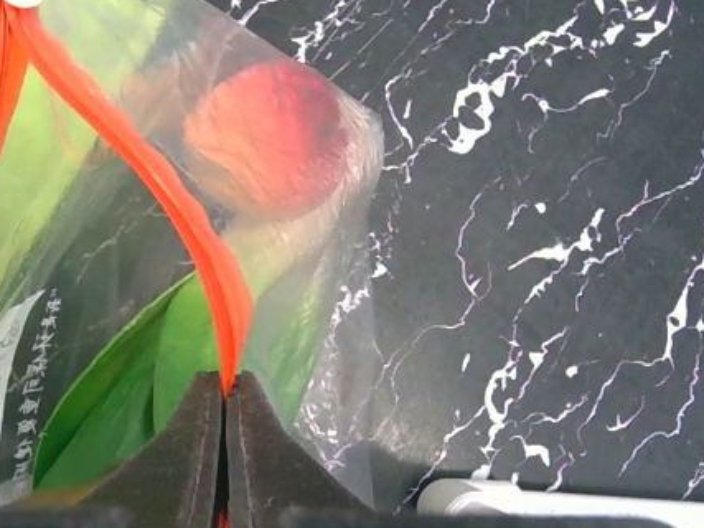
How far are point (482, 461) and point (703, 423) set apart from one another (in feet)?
0.418

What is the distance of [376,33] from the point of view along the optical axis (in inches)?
16.01

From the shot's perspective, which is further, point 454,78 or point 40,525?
point 454,78

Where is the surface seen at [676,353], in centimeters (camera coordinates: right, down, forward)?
(17.6, 5.0, 42.5)

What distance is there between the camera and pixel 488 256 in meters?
0.407

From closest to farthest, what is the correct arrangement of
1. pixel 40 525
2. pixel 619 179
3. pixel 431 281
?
pixel 40 525 → pixel 431 281 → pixel 619 179

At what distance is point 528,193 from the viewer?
16.39 inches

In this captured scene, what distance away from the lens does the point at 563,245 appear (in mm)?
417

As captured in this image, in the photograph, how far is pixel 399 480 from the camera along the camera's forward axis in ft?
1.250

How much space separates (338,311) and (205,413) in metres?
0.271

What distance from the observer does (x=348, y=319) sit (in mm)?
384

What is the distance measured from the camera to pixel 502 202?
1.352 feet

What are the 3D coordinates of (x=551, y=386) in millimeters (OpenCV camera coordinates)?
(105, 67, 406)

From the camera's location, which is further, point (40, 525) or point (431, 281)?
point (431, 281)

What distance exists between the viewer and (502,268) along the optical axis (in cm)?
40.8

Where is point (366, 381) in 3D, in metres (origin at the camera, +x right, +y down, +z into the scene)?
(0.006, 0.063, 0.383)

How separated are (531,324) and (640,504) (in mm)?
107

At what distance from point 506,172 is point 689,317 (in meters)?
0.130

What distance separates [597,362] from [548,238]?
73 millimetres

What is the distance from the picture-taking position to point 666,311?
0.427 meters

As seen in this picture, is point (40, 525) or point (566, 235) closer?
point (40, 525)

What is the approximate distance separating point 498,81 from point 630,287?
13.5 cm

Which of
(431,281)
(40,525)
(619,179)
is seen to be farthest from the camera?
(619,179)
